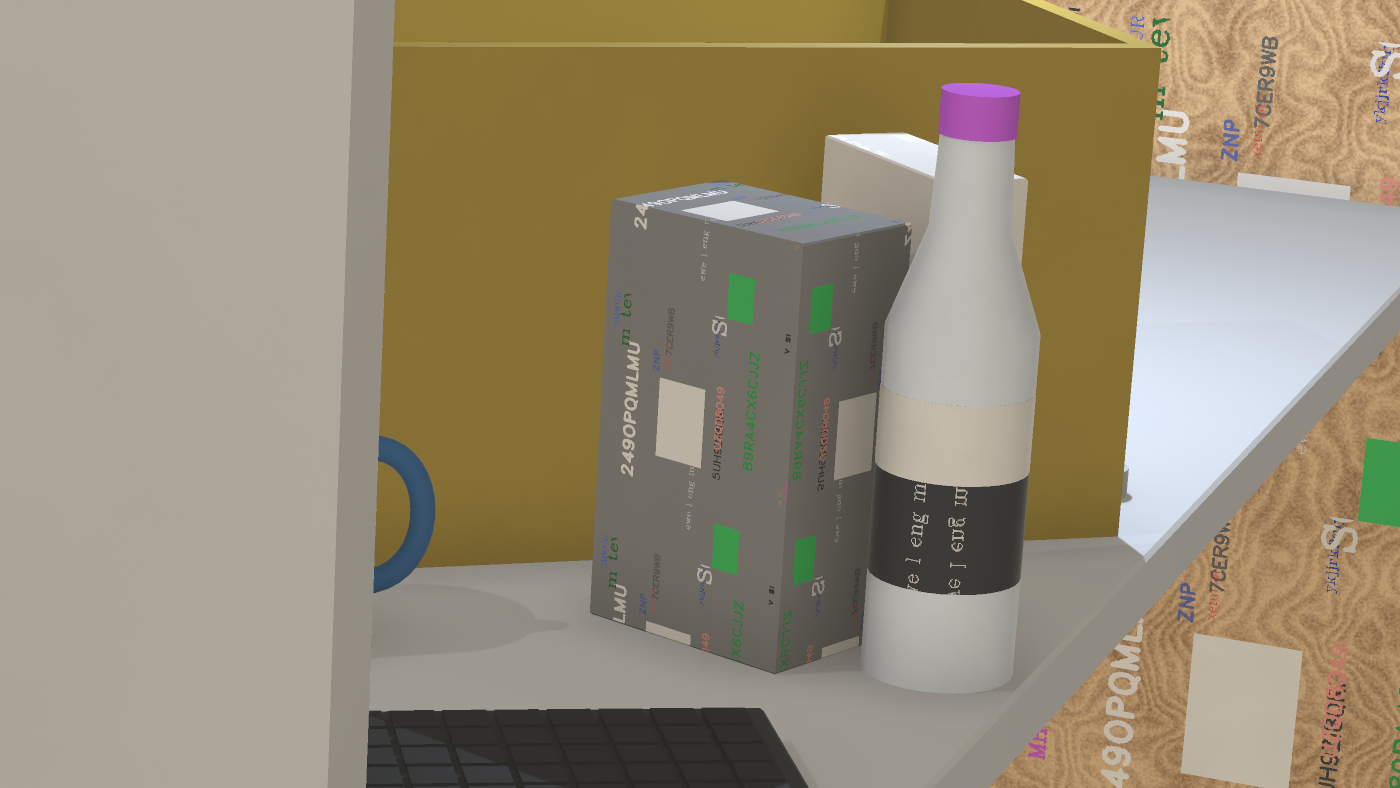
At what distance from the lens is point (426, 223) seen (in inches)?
59.80

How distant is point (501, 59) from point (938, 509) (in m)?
0.264

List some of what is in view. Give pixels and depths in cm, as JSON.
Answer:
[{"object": "bottle", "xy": [955, 422], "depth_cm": 141.3}]

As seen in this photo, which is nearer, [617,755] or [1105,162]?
[617,755]

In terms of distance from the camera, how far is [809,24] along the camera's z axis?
1.862 m

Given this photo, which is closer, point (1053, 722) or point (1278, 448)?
point (1278, 448)

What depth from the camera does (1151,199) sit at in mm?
2404

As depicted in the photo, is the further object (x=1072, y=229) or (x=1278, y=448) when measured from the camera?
(x=1278, y=448)

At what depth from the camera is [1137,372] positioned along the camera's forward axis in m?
1.955

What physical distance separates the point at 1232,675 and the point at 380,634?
117.9 centimetres

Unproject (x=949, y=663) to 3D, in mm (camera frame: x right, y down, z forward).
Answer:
(96, 104, 1437)

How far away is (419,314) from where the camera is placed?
1.528 m

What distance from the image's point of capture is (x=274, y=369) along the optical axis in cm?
80.1

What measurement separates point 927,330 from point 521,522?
23.8 cm

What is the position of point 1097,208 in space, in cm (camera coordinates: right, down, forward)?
(17.2, -8.0, 161.5)

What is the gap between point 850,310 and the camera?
1438mm

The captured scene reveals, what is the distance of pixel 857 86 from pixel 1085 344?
0.533ft

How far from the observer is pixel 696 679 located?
4.724 feet
